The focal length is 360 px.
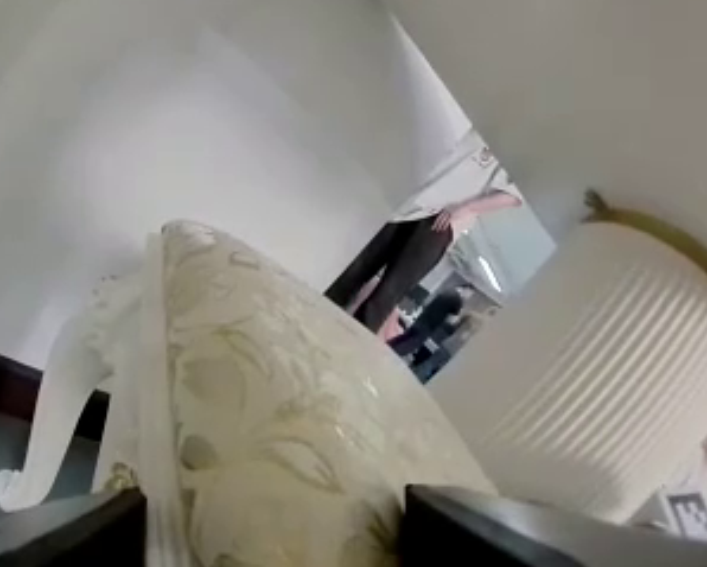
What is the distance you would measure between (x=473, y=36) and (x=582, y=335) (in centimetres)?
30.7

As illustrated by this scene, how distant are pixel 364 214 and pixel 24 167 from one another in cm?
40.9

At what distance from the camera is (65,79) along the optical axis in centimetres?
22.6

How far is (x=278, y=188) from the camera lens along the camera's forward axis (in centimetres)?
40.9

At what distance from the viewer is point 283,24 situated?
0.32 m

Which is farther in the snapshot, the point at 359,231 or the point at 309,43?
the point at 359,231

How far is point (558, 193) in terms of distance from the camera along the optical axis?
1.434ft

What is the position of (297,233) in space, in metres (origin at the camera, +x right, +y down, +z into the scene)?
(-0.070, -0.065, 0.457)

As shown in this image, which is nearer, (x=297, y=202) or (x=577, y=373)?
(x=577, y=373)

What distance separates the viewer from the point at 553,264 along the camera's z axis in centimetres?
39.8

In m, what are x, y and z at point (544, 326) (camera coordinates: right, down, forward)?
(0.194, 0.040, 0.353)

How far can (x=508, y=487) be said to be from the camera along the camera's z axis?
299 millimetres

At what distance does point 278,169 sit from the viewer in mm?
396

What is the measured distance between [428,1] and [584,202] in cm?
28.4

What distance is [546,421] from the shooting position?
306 millimetres

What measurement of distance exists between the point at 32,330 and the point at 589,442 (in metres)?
0.59

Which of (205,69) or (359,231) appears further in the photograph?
(359,231)

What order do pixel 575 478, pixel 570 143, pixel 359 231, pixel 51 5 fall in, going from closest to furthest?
pixel 51 5 < pixel 575 478 < pixel 570 143 < pixel 359 231

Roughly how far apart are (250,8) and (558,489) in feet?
1.74

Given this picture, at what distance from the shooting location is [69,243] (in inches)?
11.59

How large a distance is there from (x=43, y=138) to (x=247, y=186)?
0.21 metres

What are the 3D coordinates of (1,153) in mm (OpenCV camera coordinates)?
(-305, -127, 216)

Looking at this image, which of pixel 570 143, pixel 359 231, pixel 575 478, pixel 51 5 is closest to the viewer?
pixel 51 5
